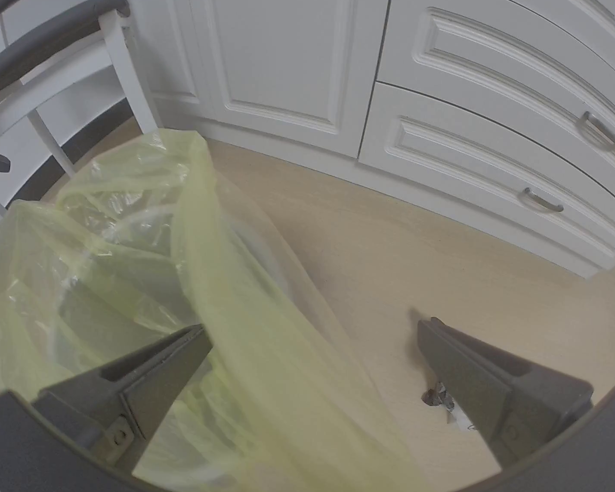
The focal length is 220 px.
Input: The point at <409, 357>: more than 0.86 m from the lens or not?
Output: No
Input: How long would a straight line from the point at <417, 174> to the point at <300, 31> be?
Output: 0.353 m
Input: Quick one: depth of the point at <417, 174>?
Output: 0.417 m
Input: So how far is the point at <409, 357> from the point at <499, 252>?
Output: 0.349 m
Input: Give me the range from the camera to the point at <367, 269>.
Output: 0.430 m
Input: Can you tell if the point at <430, 247> is more than 1.1 m away from the camera?
Output: No
Input: Let me know the depth of the point at <300, 31>.
Output: 0.270 m
Input: Can you tell me which is farther away, the point at <439, 391> or the point at <499, 252>?
Output: The point at <499, 252>
